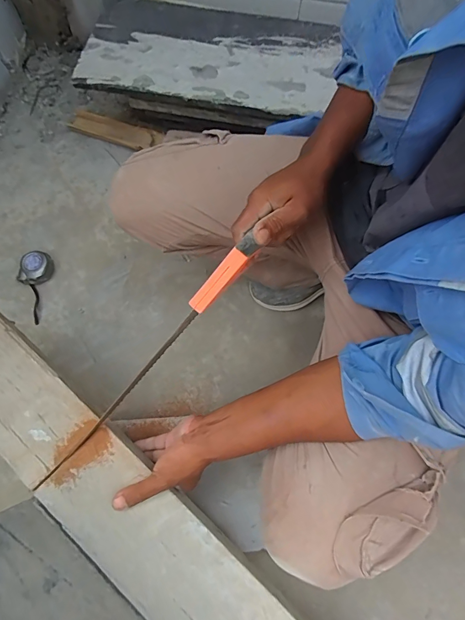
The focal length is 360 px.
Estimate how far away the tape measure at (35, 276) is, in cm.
74.5
